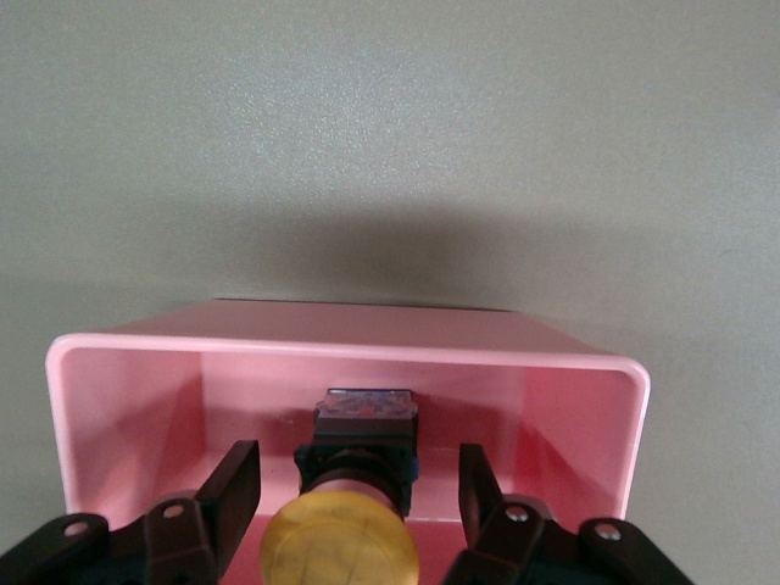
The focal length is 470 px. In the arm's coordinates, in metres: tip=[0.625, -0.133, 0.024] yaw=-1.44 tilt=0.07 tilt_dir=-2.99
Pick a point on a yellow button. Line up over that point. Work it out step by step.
Yellow button: pixel (339, 549)
Where the gripper would land: (365, 427)
Error right in the picture ≈ -0.002 m
Error up in the picture ≈ 0.011 m, after correcting for the viewing angle (in raw pixels, the point is below the landing spot)
Picture right, in the arm's axes = (cos(yaw), sin(yaw)) = (cos(-1.44), sin(-1.44)) = (0.130, -0.991)
Picture up, in the arm's axes = (-sin(yaw), cos(yaw)) = (0.991, 0.130)
Move = error right × picture right + error up × picture up = -0.002 × (0.130, -0.991) + 0.011 × (0.991, 0.130) = (0.011, 0.003) m
New position = tip + move = (0.625, -0.133) + (0.011, 0.003) = (0.636, -0.130) m
Distance to move = √(0.011² + 0.003²) = 0.011 m
Lined up to begin with (within 0.02 m)? 0.011 < 0.02, so yes
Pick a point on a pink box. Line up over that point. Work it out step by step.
Pink box: pixel (367, 346)
Where the gripper would land: (365, 427)
Error right in the picture ≈ 0.005 m
Error up in the picture ≈ 0.056 m
Picture right, in the arm's axes = (cos(yaw), sin(yaw)) = (cos(-1.44), sin(-1.44)) = (0.130, -0.991)
Picture up, in the arm's axes = (-sin(yaw), cos(yaw)) = (0.991, 0.130)
Move = error right × picture right + error up × picture up = 0.005 × (0.130, -0.991) + 0.056 × (0.991, 0.130) = (0.056, 0.002) m
New position = tip + move = (0.625, -0.133) + (0.056, 0.002) = (0.681, -0.131) m
Distance to move = √(0.056² + 0.002²) = 0.056 m
Lined up to begin with (within 0.02 m)? 0.056 ≥ 0.02, so no
